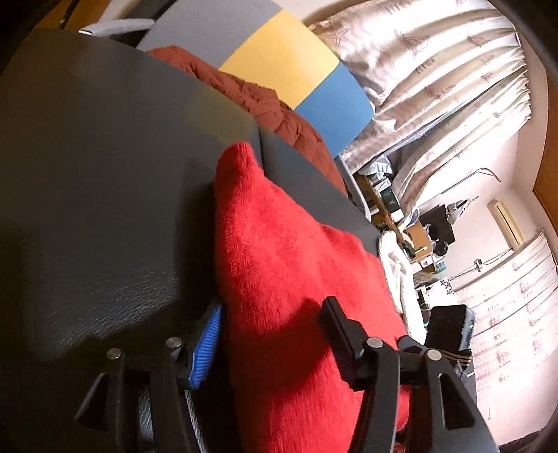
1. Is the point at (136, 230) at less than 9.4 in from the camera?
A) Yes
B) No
A
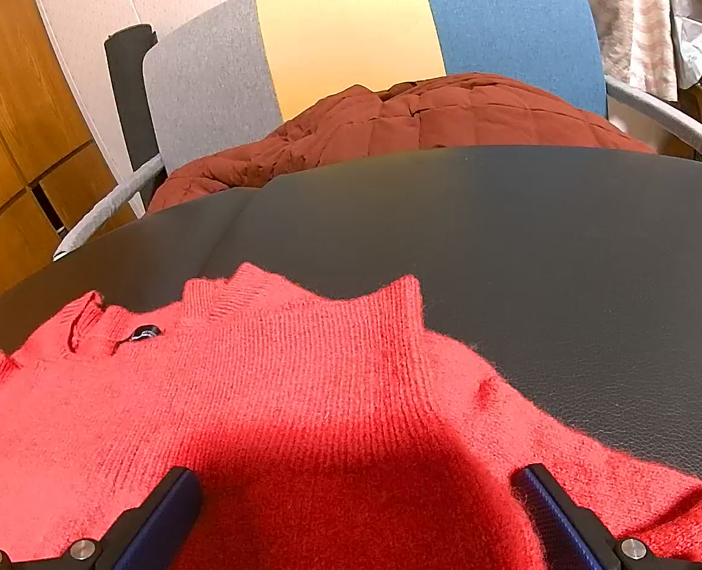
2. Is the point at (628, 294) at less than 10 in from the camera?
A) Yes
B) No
A
